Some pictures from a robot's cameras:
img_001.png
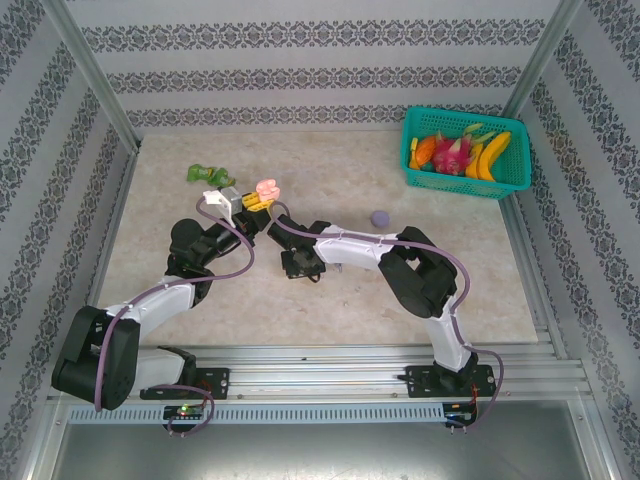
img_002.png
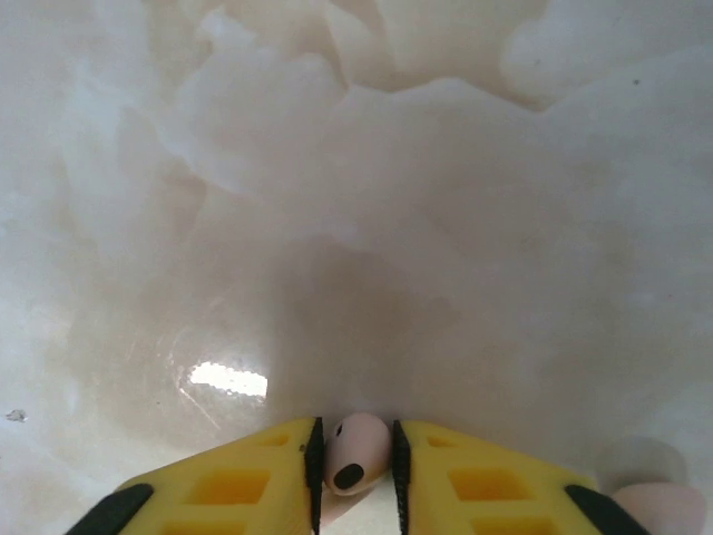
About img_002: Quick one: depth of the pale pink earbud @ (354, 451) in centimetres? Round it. 9 centimeters
